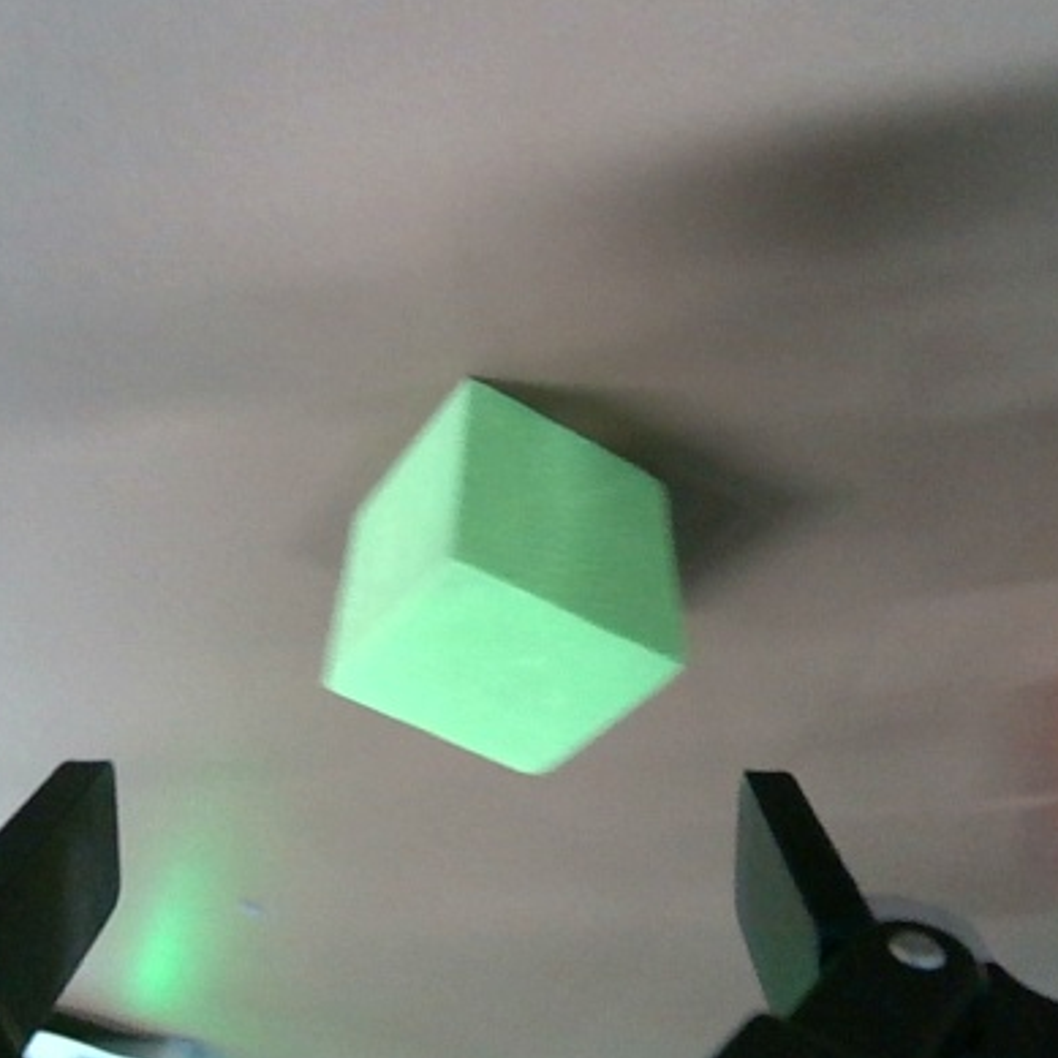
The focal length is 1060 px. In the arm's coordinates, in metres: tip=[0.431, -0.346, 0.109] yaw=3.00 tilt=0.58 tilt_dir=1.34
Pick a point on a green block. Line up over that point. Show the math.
Green block: pixel (507, 605)
Going straight down, the gripper lands at: (464, 502)
Offset right in the image ≈ 0.009 m
Offset up in the image ≈ -0.016 m
Image right, in the arm's axes = (cos(yaw), sin(yaw)) = (cos(3.00), sin(3.00)) = (-0.990, 0.141)
Image up, in the arm's axes = (-sin(yaw), cos(yaw)) = (-0.141, -0.990)
Move = offset right × image right + offset up × image up = 0.009 × (-0.990, 0.141) + (-0.016) × (-0.141, -0.990) = (-0.007, 0.017) m
Goal = tip + move = (0.431, -0.346) + (-0.007, 0.017) = (0.424, -0.329) m
Distance to move = √((-0.007)² + 0.017²) = 0.018 m
Already lined up (within 0.02 m)? 0.018 < 0.02, so yes
